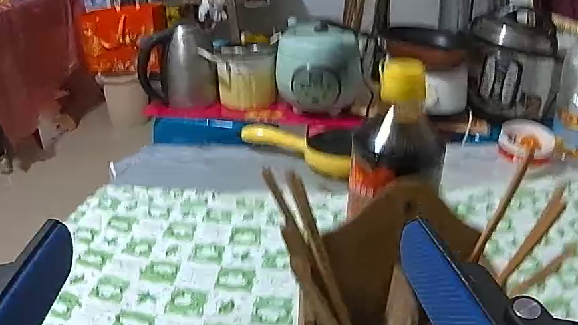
Prompt: After a horizontal flip of the picture, would the kettle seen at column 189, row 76 sit further to the left or right than the yellow cap seen at column 404, row 73?
Response: Right.

Prompt: Compared with the spot now at the image centre, does the kettle slip out of the picture earlier or later when the camera turns right?
Response: Earlier.

Prompt: From a fixed spot the same distance from both, which of the kettle or the yellow cap seen at column 404, row 73 would need less zoom to fill the frame?
Response: The kettle.

Prompt: If only a small patch of counter is free, is the yellow cap seen at column 404, row 73 the worse one to put there rather than the kettle?
Response: No.

